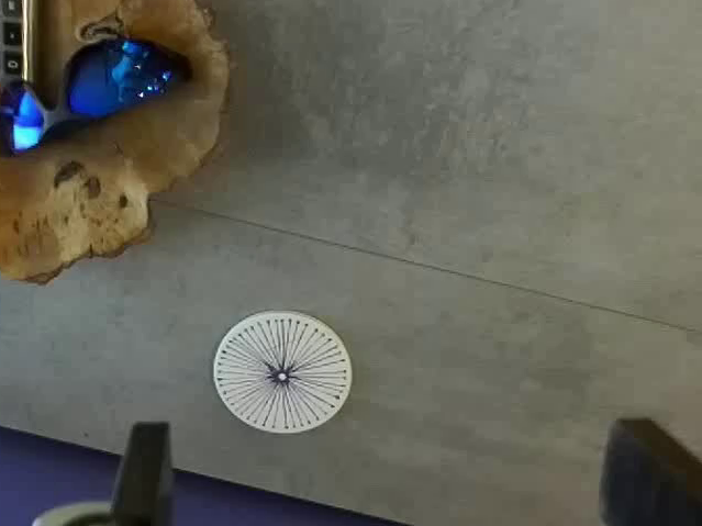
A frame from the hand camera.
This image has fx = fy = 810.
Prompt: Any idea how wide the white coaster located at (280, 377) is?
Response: 10 centimeters.

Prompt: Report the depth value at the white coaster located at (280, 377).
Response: 61 centimeters.

